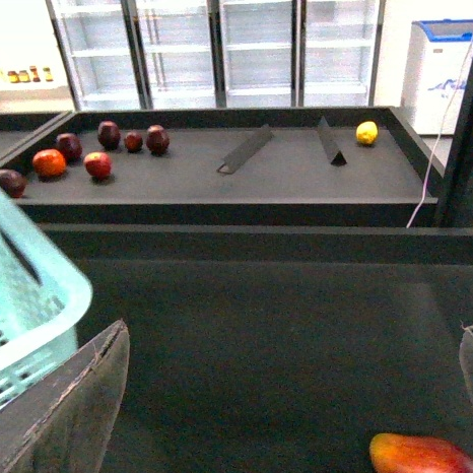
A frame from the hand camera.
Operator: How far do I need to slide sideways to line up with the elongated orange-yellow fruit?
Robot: right 6.6 inches
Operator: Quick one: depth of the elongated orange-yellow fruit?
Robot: 16.9 inches
